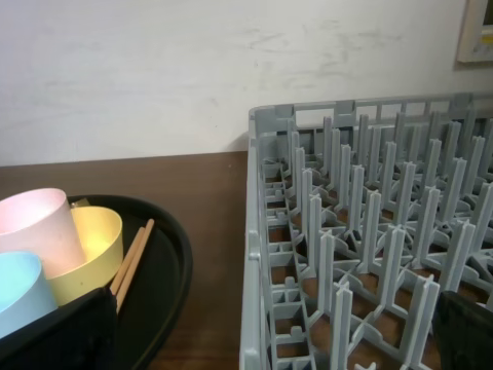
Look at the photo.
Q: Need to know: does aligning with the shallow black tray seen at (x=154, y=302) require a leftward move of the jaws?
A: yes
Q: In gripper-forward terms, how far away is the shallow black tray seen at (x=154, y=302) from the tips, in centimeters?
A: 16.6 cm
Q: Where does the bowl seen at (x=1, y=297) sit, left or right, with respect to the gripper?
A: left
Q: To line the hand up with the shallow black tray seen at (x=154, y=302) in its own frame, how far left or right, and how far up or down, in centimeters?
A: left: 11.3 cm, down: 16.1 cm
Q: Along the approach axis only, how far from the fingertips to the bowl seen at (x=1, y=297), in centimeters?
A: 12.4 cm
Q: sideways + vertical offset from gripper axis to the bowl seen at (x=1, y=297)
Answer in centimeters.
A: left: 21.2 cm, down: 11.6 cm
